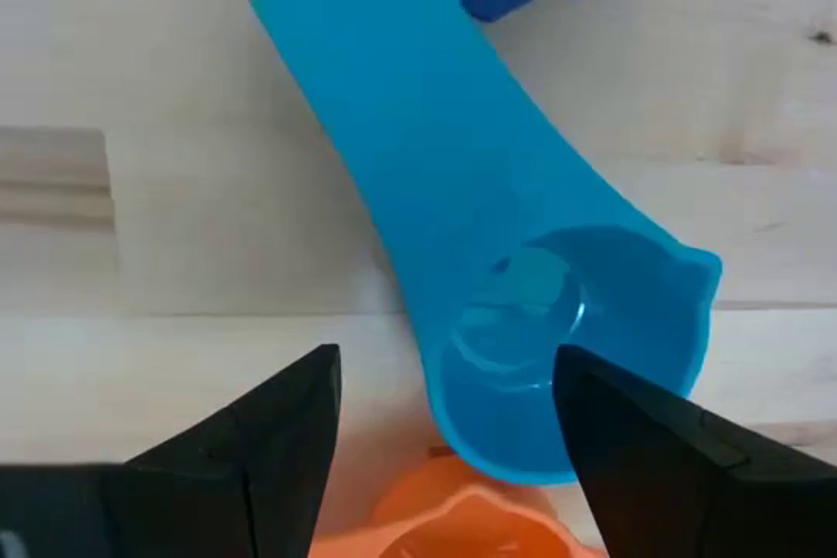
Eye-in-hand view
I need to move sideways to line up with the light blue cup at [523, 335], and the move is 2.4 centimetres to the right.
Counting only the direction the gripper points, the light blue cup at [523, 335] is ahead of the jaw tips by 3.3 centimetres.
